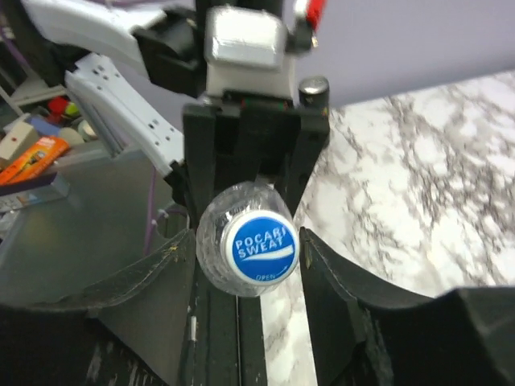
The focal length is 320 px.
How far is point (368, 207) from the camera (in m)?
0.55
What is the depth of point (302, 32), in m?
0.17
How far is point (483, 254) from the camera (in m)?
0.45
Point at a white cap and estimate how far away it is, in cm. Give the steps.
Position in the image: (260, 239)
Edge pixels: (222, 248), (299, 248)
Size in the image = 299 − 222 = 77 px
Physical size ≈ 2.9 cm
Depth = focal length × physical size / size in the image = 320 × 2.9 / 77 = 12.1 cm
